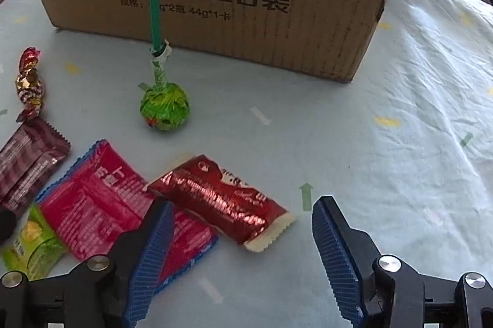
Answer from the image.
Operator: Does the red wrapper at [201, 186] span more than 0.01 m in width? Return a boolean.
Robot: True
Operator: How far should the green lollipop at [164, 105] move left/right, up/down and forward/back, in the camera's frame, to reach where the red wrapper at [201, 186] is? A rough figure will do.
Robot: Right by 0.02 m / down by 0.04 m / back by 0.02 m
Operator: right or left: where does the red foil sachet at [30, 157] have to go to get to the green lollipop at [164, 105]?
Robot: Right
